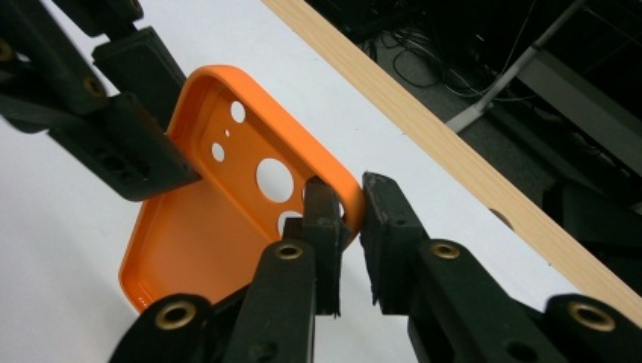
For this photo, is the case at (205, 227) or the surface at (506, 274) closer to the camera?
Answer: The case at (205, 227)
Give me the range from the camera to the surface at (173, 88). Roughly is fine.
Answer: 5 inches
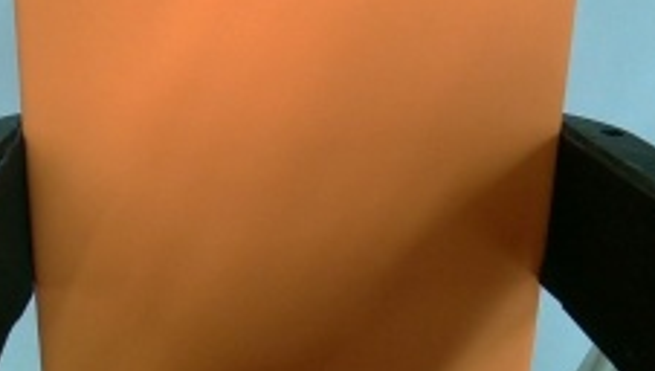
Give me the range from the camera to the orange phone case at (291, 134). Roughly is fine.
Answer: 3 inches
